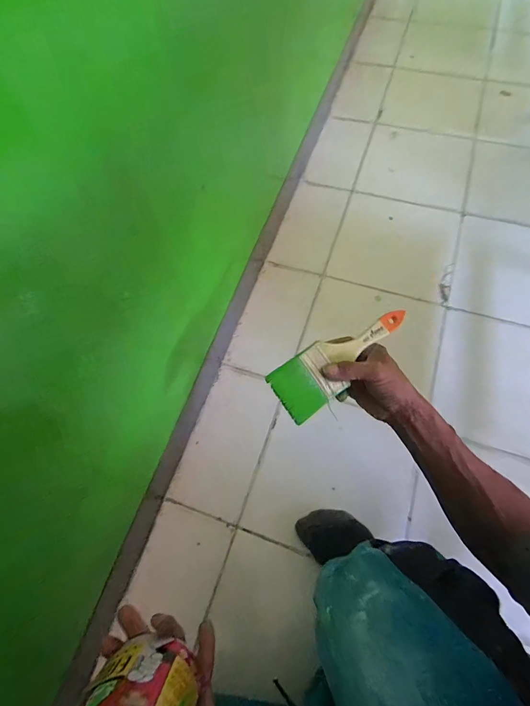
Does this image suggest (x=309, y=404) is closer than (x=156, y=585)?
Yes

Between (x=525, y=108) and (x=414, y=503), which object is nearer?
(x=414, y=503)

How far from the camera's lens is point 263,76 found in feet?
3.617

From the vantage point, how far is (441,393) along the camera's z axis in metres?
0.770

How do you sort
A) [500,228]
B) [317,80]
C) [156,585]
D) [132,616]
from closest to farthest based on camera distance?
[132,616] < [156,585] < [500,228] < [317,80]

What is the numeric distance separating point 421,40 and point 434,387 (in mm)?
1411

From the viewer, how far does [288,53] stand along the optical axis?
1082 millimetres

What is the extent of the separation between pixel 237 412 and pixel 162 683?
1.570 ft

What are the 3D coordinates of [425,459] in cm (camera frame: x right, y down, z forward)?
(20.5, 13.6, 44.4)

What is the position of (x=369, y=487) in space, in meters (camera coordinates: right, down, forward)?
(0.206, 0.265, 0.686)

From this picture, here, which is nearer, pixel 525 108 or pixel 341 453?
pixel 341 453

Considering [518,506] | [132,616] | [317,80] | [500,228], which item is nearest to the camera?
[132,616]

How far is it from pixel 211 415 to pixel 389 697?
59.2 centimetres

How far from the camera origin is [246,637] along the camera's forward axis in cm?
80.0

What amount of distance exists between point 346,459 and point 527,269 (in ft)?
2.274

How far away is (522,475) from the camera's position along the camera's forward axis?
27.63 inches

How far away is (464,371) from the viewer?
78.2 cm

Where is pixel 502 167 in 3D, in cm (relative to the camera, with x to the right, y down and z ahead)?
(73.3, -57.2, 107.4)

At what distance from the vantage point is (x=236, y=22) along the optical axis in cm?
105.1

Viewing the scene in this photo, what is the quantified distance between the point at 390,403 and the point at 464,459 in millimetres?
108

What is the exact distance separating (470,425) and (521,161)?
858 mm

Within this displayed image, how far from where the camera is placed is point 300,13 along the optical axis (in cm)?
106.0

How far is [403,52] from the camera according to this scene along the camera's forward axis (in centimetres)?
132.2
